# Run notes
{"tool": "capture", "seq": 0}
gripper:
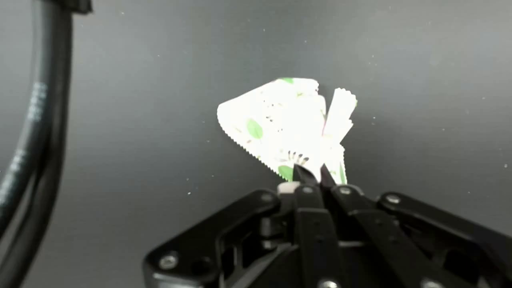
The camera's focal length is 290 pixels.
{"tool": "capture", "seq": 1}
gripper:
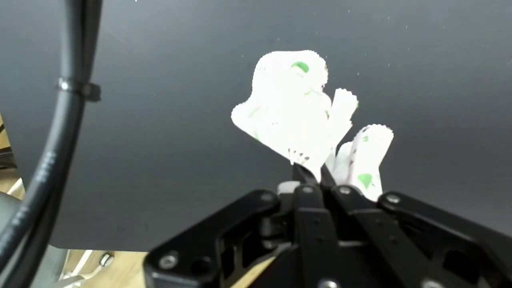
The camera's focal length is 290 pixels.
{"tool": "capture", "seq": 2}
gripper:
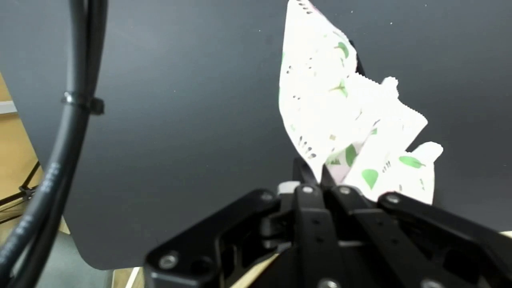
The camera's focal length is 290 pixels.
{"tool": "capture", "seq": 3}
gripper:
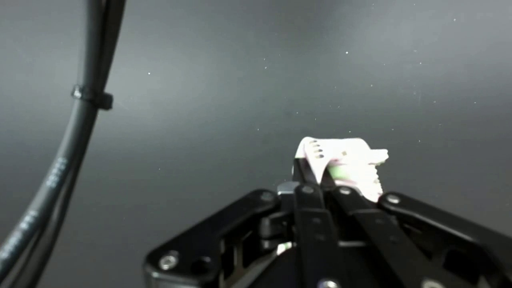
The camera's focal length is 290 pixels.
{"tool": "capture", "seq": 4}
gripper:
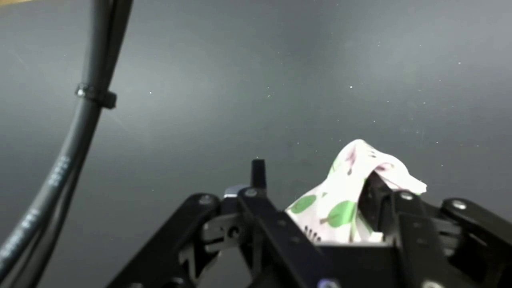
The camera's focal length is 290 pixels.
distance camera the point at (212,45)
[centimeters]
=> about 47.4 cm
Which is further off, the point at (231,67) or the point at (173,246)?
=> the point at (231,67)
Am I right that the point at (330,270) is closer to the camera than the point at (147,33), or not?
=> yep
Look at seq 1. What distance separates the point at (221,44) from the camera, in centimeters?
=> about 49.7 cm
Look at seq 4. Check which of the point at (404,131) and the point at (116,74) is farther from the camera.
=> the point at (116,74)
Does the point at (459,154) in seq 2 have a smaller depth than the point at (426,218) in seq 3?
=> nope
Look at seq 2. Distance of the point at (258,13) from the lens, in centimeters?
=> about 45.3 cm
